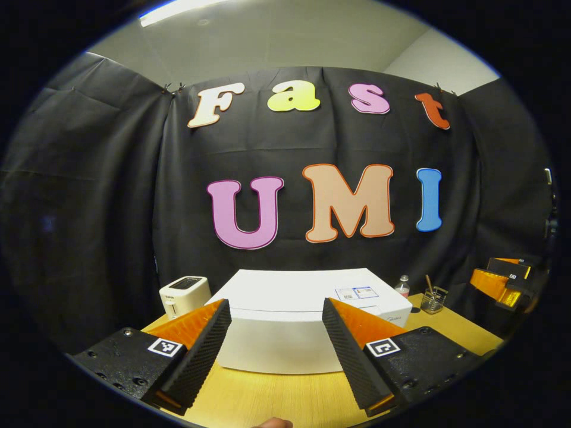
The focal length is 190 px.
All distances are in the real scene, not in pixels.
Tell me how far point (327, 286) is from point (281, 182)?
419 mm

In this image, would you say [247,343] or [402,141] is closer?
[247,343]

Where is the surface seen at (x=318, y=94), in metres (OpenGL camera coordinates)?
(0.151, 0.587, -0.666)

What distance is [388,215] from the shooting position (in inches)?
24.46

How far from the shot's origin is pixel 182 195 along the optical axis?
71.5 cm

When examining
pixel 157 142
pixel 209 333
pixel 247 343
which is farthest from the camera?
pixel 157 142

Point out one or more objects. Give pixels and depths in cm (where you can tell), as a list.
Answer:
- microwave oven (306,321): 26.1 cm
- small bottle (402,286): 52.6 cm
- worktop (276,398)

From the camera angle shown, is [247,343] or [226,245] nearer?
[247,343]

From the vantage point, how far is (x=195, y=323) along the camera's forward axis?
9.6 cm

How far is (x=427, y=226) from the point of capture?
0.611m

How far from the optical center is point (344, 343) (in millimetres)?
82

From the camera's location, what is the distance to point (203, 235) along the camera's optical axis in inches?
27.87

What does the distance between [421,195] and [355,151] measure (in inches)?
13.20

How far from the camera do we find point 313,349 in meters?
0.252

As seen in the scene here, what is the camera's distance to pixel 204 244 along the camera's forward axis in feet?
2.324

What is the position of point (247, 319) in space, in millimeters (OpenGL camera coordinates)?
(-61, -198, -265)

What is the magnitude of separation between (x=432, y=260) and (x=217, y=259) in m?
0.914

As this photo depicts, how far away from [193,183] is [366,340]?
2.622 ft
